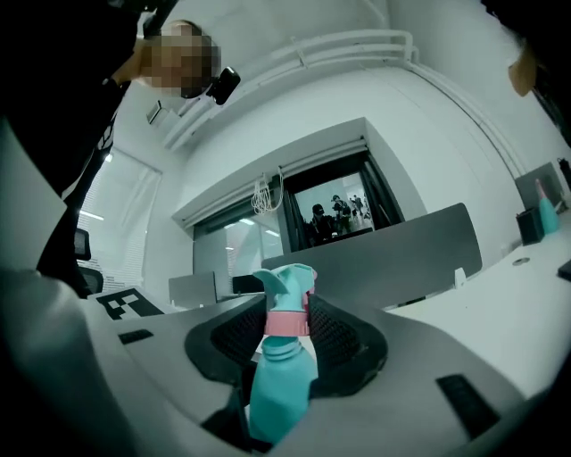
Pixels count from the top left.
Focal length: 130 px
How far does point (213, 139) lie from the point of view of this shot? Use a full sentence.
Answer: The camera's distance to point (213, 139) comes out to 1419 mm.
How far does point (283, 104) lie from the point of view of this shot? Use a full sentence.
Answer: The camera's distance to point (283, 104) comes out to 1043 mm.
How far does point (203, 315) lie from the point of view of this shot? Use a full sentence.
Answer: The camera's distance to point (203, 315) comes out to 53 mm.
How far does point (171, 241) lie from the point of view of this shot? Use a full sentence.
Answer: The camera's distance to point (171, 241) comes out to 1309 mm.
How far does point (272, 311) lie from the point of view of this shot? Use a full sentence.
Answer: The camera's distance to point (272, 311) comes out to 93 mm.
How far does point (252, 307) lie from the point of view of this shot? Use a full sentence.
Answer: The camera's distance to point (252, 307) comes out to 78 mm.
Can you estimate how far point (171, 241) is from point (252, 307)? Use a full sentence.
Answer: A string stretched from point (252, 307) to point (171, 241) would measure 1813 mm.
camera to point (304, 153) distance pls
Use a full sentence.
Answer: The camera sees point (304, 153) at a depth of 921 mm.
